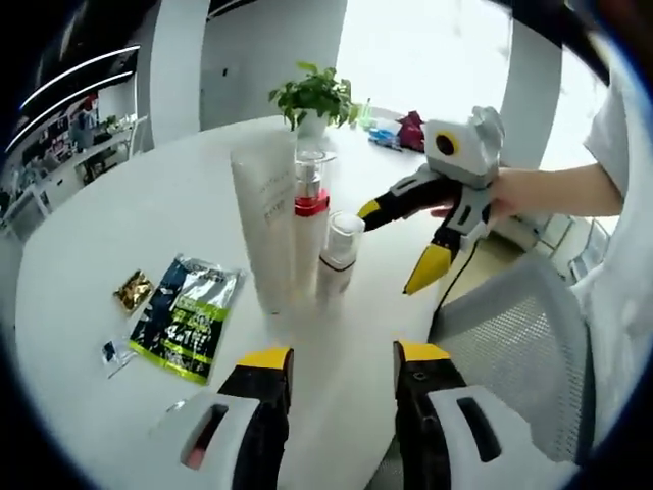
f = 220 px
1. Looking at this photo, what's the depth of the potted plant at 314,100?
approximately 73.9 centimetres
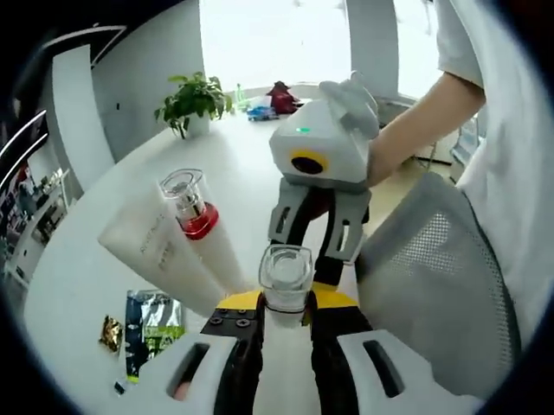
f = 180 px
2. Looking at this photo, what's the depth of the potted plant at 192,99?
approximately 66.0 centimetres
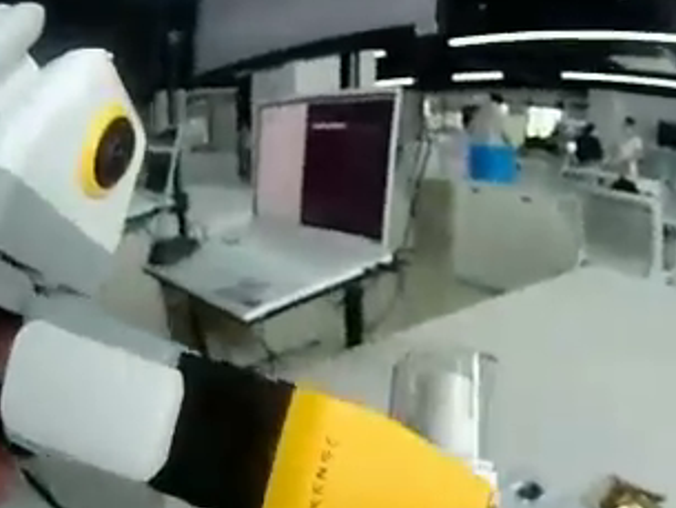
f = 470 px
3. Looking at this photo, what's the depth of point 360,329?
approximately 89.2 centimetres
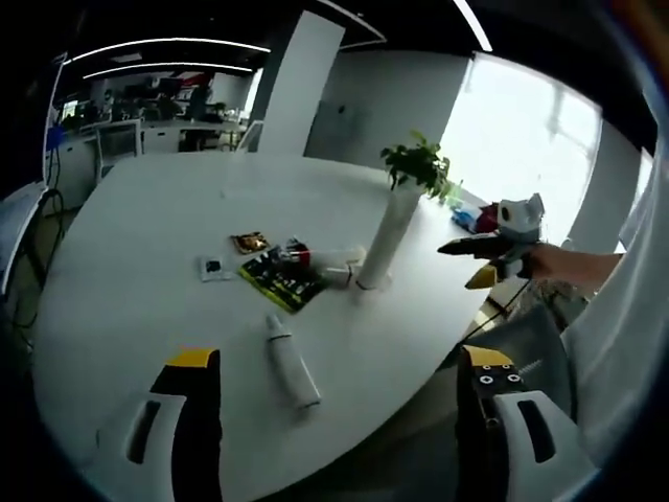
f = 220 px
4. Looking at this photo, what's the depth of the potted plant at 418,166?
approximately 97.3 centimetres
